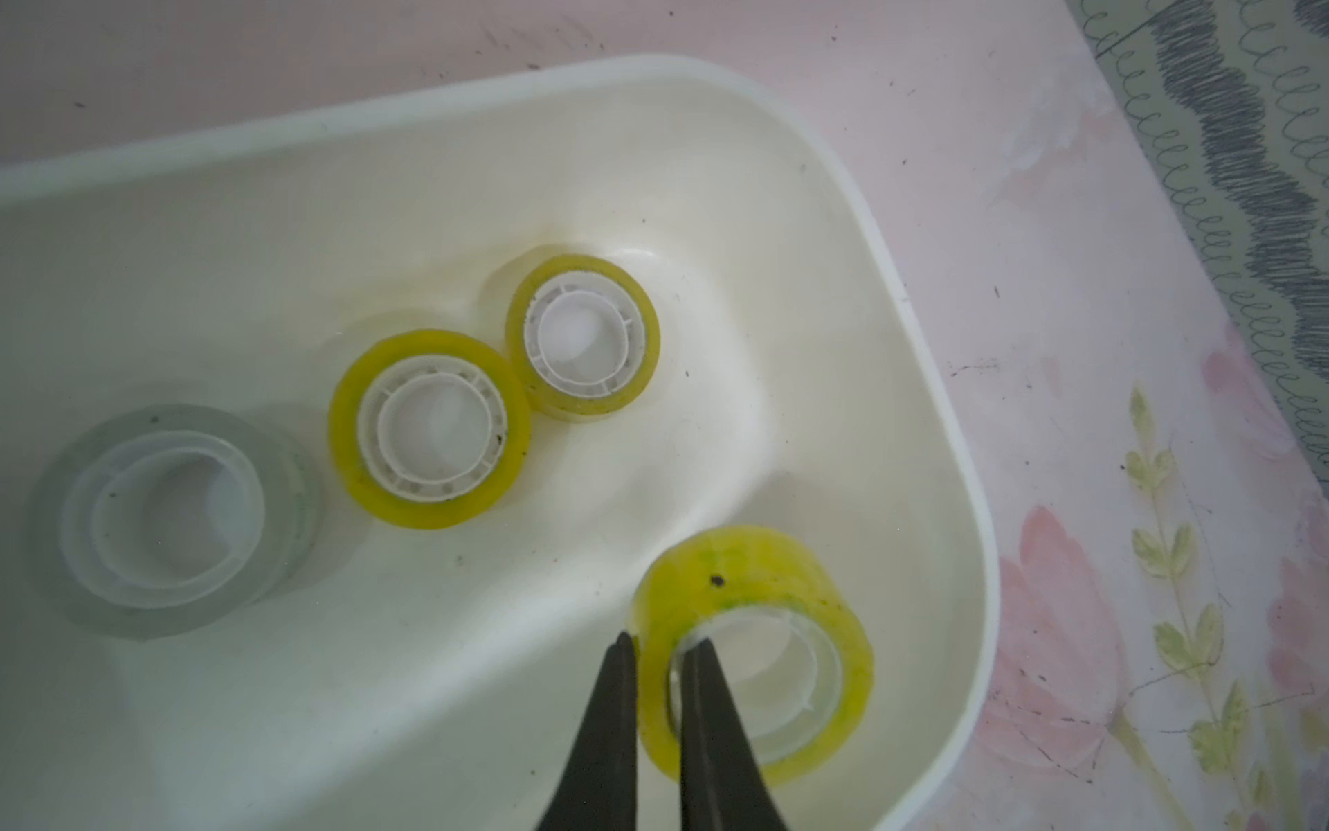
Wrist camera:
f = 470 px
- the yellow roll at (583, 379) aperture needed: 4.8 centimeters.
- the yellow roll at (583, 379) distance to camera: 15.0 centimeters.
